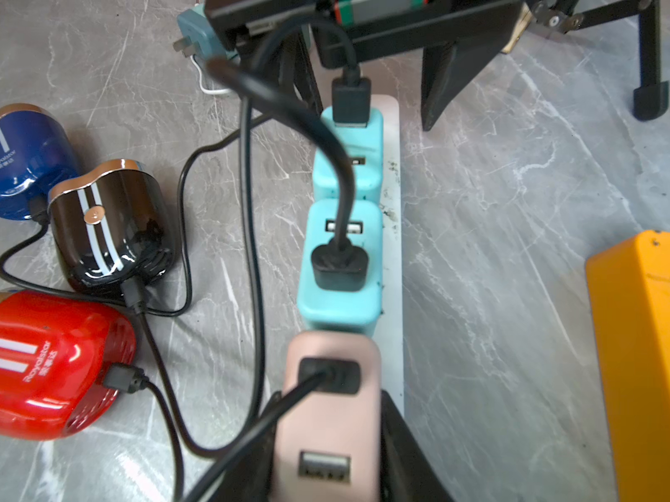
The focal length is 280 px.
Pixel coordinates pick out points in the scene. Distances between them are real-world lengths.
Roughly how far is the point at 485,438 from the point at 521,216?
4.61 inches

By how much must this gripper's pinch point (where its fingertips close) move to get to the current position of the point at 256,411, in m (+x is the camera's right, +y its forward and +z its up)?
(-0.032, 0.025, -0.015)

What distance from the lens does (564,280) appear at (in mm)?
157

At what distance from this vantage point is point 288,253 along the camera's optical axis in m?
0.167

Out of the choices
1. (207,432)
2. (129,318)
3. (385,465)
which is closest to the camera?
(385,465)

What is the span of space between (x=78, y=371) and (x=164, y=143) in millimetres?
152

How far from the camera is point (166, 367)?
14.4 centimetres

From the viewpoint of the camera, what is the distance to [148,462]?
5.08 inches

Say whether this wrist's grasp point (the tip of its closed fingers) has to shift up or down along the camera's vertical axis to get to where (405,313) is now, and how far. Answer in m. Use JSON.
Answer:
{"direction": "up", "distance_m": 0.018}

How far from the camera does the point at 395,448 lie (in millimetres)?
70

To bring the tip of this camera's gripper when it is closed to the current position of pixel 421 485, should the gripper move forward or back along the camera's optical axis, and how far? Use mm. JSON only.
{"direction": "back", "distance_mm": 36}

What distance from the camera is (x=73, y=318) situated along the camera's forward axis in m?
0.125

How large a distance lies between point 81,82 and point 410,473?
0.344 metres

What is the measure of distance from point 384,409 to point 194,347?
0.109 meters

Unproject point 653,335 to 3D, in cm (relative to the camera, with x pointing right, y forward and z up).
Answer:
(12.9, 11.7, -3.2)

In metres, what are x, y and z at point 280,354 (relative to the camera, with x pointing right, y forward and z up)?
(-0.028, 0.145, -0.050)

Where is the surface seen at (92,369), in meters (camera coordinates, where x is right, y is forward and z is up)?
(-0.103, 0.119, -0.047)

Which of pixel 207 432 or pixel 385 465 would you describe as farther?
pixel 207 432

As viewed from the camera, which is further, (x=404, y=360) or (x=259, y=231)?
(x=259, y=231)

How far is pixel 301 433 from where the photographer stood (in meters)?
0.070

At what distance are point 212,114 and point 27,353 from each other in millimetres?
174

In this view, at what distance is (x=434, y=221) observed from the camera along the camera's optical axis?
0.174 meters

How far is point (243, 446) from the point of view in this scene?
0.067 m

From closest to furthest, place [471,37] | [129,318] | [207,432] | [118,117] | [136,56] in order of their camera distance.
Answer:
[471,37]
[207,432]
[129,318]
[118,117]
[136,56]

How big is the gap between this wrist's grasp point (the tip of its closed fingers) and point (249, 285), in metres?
0.085

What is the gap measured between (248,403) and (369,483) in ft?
0.289
